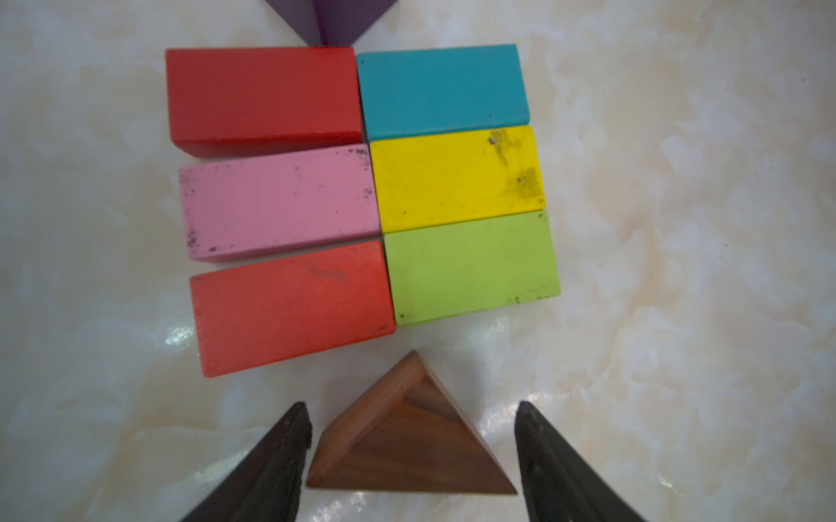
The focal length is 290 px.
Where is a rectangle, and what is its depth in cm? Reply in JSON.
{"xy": [362, 199], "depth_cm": 9.6}
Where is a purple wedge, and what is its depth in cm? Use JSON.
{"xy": [325, 17], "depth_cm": 9.5}
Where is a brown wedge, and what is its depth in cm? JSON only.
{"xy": [407, 446], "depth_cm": 8.2}
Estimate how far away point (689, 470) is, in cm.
12.1
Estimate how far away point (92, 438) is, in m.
0.095
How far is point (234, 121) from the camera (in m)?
0.093
